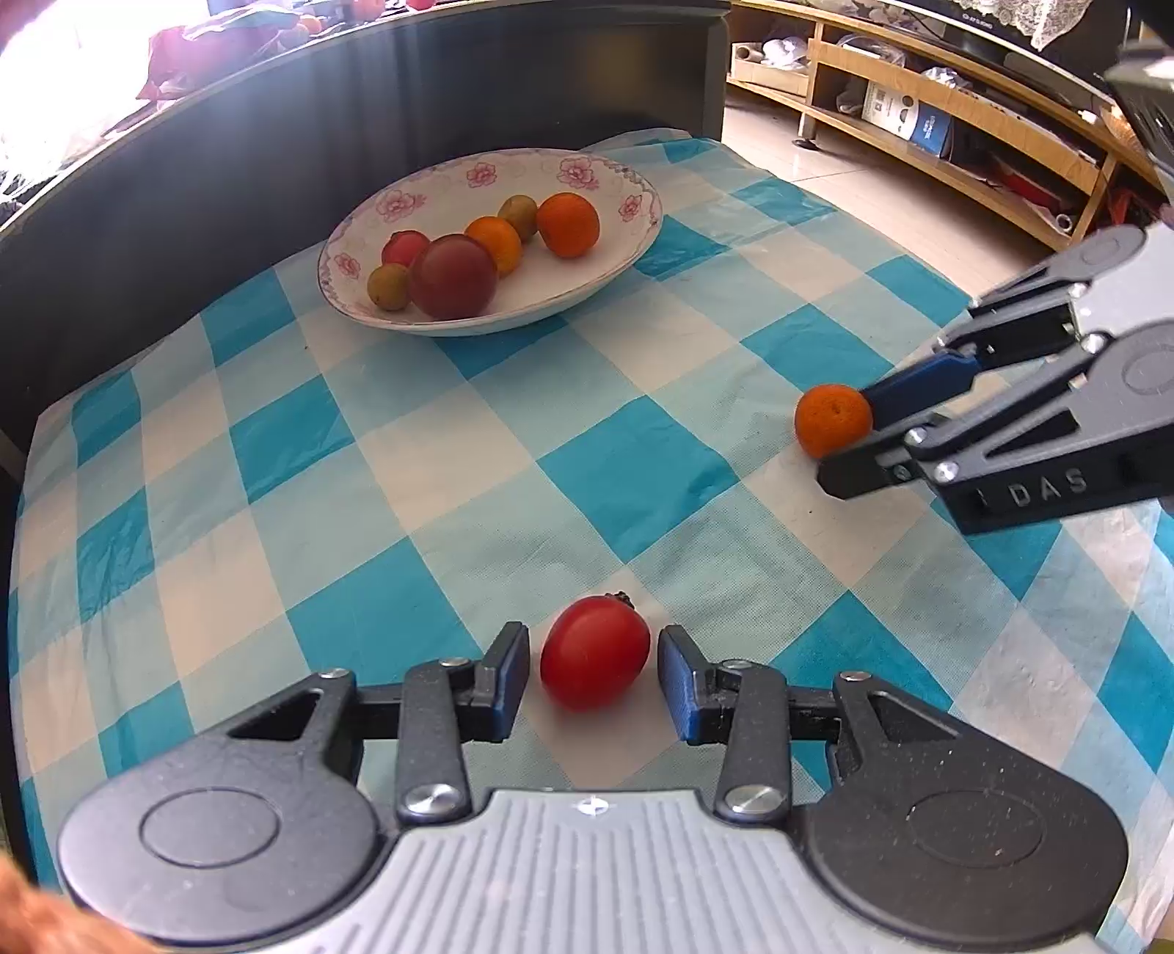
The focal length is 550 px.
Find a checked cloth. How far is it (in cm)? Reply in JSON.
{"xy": [441, 456], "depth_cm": 21.4}
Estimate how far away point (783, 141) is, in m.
1.101
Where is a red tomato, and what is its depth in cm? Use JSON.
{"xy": [595, 652], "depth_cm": 13.8}
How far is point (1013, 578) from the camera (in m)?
0.170
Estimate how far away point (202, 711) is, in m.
0.153
